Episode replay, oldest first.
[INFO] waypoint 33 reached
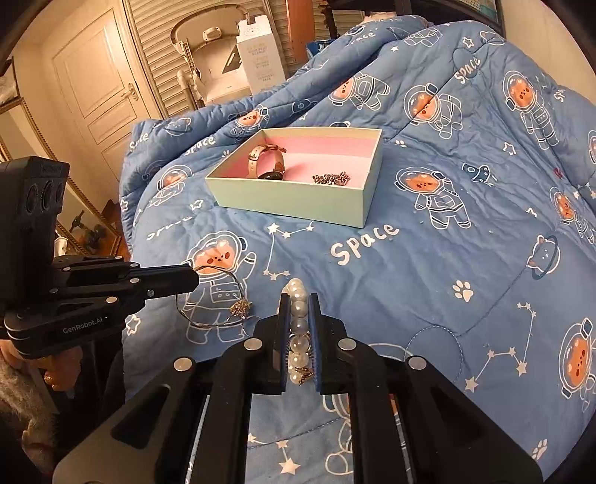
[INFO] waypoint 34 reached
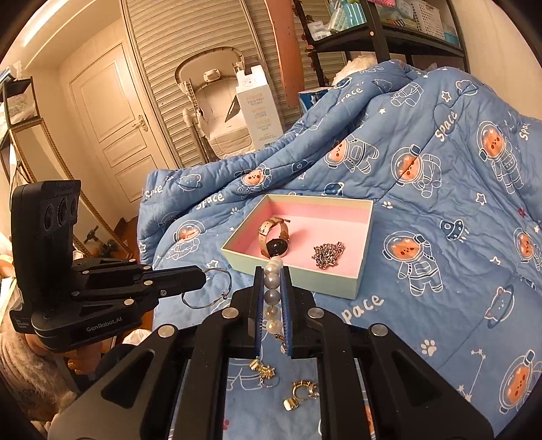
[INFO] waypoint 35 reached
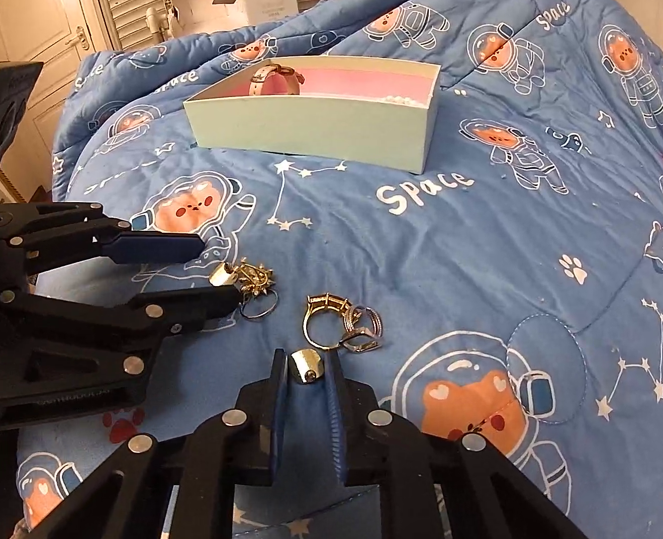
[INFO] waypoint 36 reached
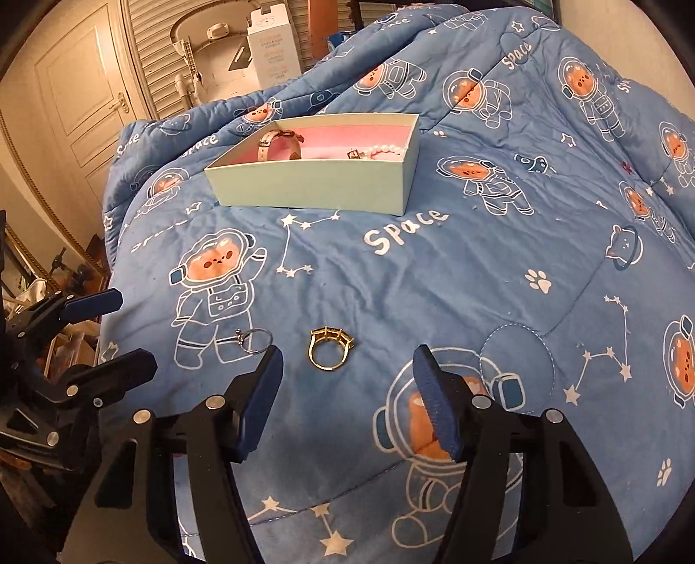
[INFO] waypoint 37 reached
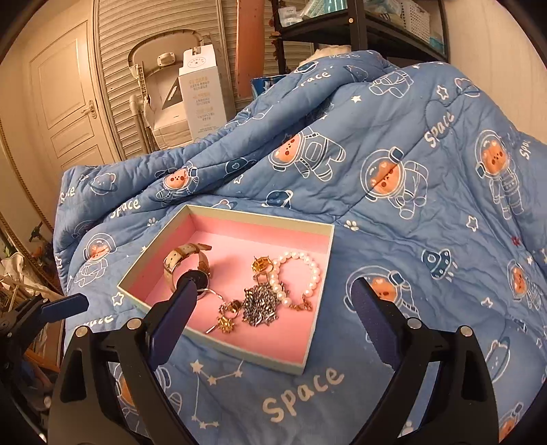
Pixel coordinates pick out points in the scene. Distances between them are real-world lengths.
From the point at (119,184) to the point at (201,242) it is 20.2 cm.
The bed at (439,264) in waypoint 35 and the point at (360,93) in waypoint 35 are 24.7 cm apart.
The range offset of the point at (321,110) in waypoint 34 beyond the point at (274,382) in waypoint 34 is 30.2 cm.
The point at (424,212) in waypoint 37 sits 23.8 cm from the camera.
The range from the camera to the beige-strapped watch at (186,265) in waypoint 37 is 25.2 cm.
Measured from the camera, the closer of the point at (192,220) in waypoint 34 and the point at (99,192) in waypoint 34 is the point at (192,220) in waypoint 34.
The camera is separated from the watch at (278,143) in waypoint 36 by 24.9 cm.
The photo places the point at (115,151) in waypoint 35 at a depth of 25.7 cm.
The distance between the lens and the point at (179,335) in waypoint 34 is 6.6 cm.
